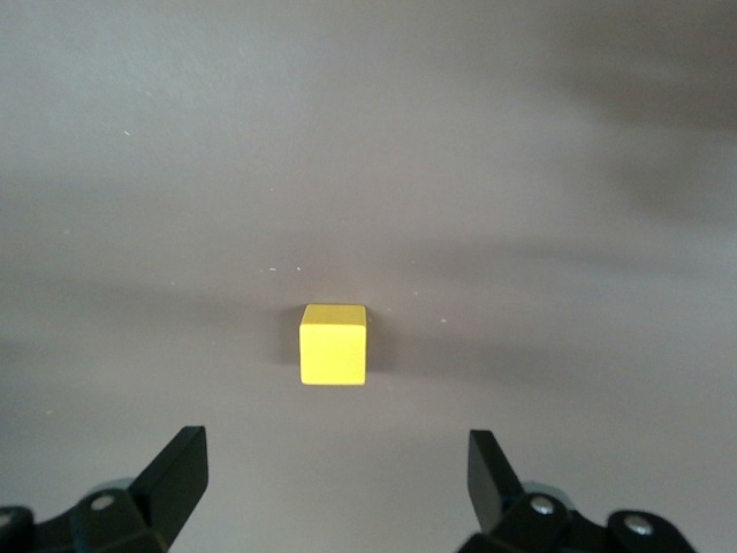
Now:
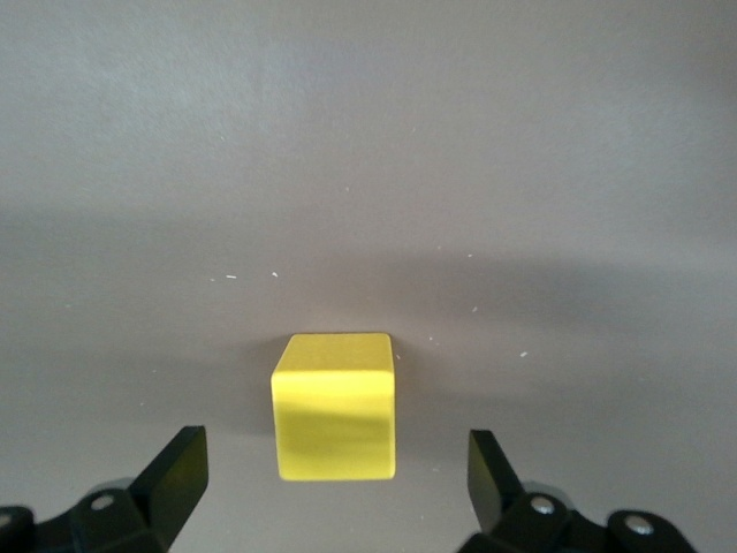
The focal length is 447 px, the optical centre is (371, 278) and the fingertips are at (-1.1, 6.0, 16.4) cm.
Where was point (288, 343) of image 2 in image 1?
[305, 309]
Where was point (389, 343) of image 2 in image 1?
[364, 311]
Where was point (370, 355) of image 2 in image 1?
[353, 317]
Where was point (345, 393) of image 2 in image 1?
[339, 336]
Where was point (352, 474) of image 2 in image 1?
[341, 381]
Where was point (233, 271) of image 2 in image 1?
[264, 256]
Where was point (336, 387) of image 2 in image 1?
[335, 333]
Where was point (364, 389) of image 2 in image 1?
[349, 335]
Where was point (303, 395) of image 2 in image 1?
[317, 337]
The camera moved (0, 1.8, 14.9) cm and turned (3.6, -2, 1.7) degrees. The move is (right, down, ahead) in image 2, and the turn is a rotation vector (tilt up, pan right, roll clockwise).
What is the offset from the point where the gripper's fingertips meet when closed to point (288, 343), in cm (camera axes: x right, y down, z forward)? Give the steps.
In image 1: (305, 309)
Lens distortion: small
Corrected for the turn = (305, 309) rotated by (-3.6, 2, -1.7) degrees = (322, 339)
Shift in x = 322 - 288 = 34 px
Pixels from centre = 322 - 371 = -49 px
Depth = (focal length * move right - pixels from centre * move ahead) / shift = (447 * 0 - (-49) * 14.9) / 34 = (0 - (-730.1)) / 34 = 730.1 / 34 = 21.5 cm
Right of the camera = (x - centre x) * depth / focal length = (288 - 371) * 21.5 / 447 = -4.0 cm
Down from the camera = (y - centre y) * depth / focal length = (343 - 278) * 21.5 / 447 = 3.1 cm
From the fingertips = (right, down, depth) - fingertips = (-4.0, 3.1, 21.5) - (-1.1, 6.0, 16.4) = (-2.9, -2.9, 5.1) cm
Between the fingers? no
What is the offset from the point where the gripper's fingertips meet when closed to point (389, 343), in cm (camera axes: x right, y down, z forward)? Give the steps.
In image 1: (364, 311)
Lens distortion: small
Corrected for the turn = (364, 311) rotated by (-3.6, 2, -1.7) degrees = (381, 339)
Shift in x = 381 - 389 = -8 px, too small to triangulate
Depth ≈ 21.0 cm
Right of the camera = (x - centre x) * depth / focal length = (389 - 371) * 21.0 / 447 = 0.8 cm
Down from the camera = (y - centre y) * depth / focal length = (343 - 278) * 21.0 / 447 = 3.1 cm
From the fingertips = (right, down, depth) - fingertips = (0.8, 3.1, 21.0) - (-1.1, 6.0, 16.4) = (1.9, -2.9, 4.6) cm
Between the fingers? no
